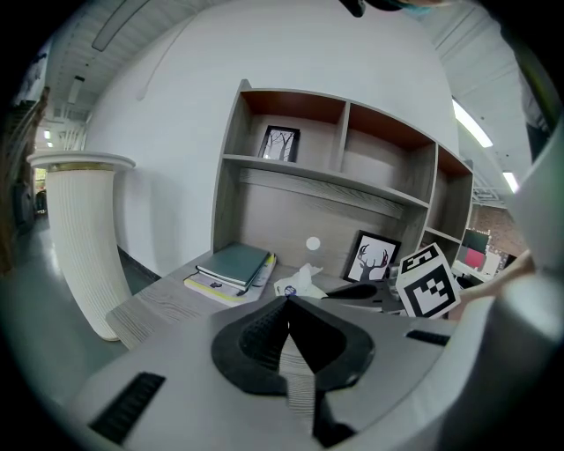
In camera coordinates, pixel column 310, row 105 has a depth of 303 mm.
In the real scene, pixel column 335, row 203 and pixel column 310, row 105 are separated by 316 mm, point to point.
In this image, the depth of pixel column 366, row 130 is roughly 348 mm.
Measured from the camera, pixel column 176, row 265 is 614 mm away.
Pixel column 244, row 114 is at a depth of 346 mm.
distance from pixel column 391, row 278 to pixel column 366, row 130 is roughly 461 mm
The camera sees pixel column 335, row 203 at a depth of 429 mm.
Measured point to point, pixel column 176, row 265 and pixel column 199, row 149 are 618 mm apart.
